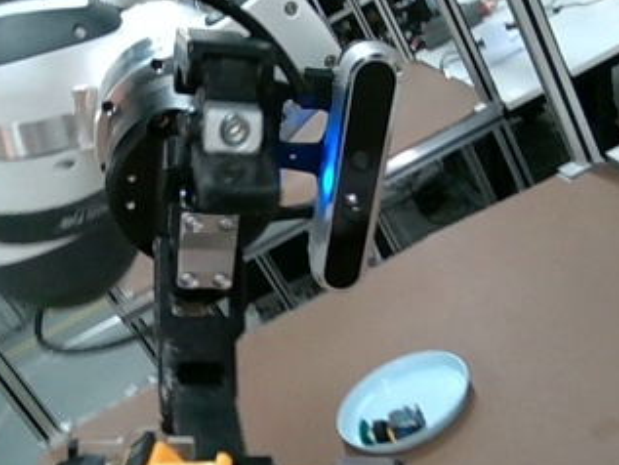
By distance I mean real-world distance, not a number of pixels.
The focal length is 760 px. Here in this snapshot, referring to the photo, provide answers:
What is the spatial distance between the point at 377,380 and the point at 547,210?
0.470 metres

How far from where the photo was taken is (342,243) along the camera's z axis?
323mm

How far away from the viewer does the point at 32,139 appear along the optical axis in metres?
0.383

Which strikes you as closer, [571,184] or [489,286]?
[489,286]

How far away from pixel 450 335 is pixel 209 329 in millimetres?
769

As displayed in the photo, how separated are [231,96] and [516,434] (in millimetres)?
661

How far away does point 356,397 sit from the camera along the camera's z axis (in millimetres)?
1029

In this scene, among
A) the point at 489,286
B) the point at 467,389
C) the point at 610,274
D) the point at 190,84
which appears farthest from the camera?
the point at 489,286

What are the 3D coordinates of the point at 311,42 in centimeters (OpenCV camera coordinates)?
(0.1, -8.7, 35.4)

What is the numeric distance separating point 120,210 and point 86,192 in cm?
6.1

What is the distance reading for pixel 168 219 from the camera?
34.1 cm

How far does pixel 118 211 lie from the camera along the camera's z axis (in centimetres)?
34.6

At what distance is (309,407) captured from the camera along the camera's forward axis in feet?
3.646

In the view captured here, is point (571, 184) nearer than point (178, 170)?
No

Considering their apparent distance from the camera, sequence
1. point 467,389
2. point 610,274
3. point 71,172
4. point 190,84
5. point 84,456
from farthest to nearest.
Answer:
point 610,274, point 467,389, point 71,172, point 190,84, point 84,456

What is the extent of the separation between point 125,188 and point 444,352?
29.34 inches

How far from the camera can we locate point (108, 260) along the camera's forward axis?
1.390ft

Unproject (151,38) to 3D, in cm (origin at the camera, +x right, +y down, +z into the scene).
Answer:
(-7.9, -9.6, 37.9)

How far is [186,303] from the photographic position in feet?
1.209

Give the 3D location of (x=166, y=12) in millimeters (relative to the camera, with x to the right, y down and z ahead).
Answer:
(-75, -114, 399)

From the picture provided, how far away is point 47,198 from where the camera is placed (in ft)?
1.298

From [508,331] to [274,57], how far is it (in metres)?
0.809

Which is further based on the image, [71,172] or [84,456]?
[71,172]
